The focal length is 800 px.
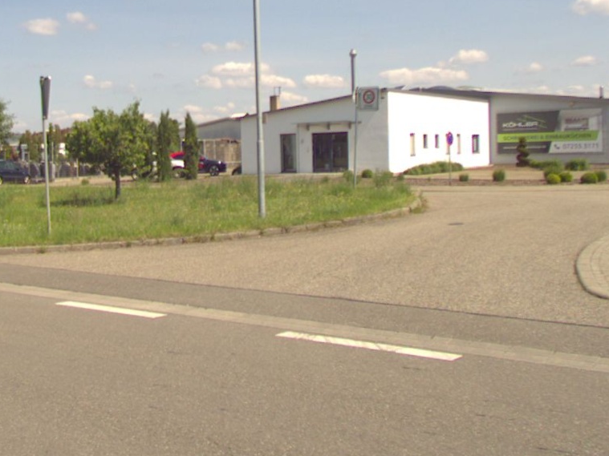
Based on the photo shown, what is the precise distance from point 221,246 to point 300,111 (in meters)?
34.5

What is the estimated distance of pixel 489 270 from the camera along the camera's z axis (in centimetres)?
1131

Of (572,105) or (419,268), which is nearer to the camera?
(419,268)

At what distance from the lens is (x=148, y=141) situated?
78.5ft

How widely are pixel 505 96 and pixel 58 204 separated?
42.0 m

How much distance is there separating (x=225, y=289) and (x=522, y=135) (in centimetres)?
5304

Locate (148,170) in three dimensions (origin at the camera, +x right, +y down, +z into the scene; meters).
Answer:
(-4.80, -1.71, 24.48)

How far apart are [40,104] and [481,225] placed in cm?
872

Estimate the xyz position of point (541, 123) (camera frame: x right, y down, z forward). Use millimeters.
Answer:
(15848, -7158, 59589)

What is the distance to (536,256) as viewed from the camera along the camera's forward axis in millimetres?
12378

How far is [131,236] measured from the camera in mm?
14132

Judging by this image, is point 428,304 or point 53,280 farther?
point 53,280

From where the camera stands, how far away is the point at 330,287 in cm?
1021

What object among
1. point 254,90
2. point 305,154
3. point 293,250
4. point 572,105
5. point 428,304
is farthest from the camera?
point 572,105

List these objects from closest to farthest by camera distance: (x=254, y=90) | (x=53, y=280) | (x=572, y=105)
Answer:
1. (x=53, y=280)
2. (x=254, y=90)
3. (x=572, y=105)

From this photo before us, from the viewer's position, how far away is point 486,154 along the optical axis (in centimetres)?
6084

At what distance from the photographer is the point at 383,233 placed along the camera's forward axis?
50.3ft

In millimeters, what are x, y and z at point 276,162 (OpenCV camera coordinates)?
(-1747, -3842, 48853)

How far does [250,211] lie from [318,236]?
4.19m

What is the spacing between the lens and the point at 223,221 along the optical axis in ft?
56.1

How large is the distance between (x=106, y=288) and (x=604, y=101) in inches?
2068

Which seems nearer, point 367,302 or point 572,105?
point 367,302

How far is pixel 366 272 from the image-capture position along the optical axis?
1121 cm
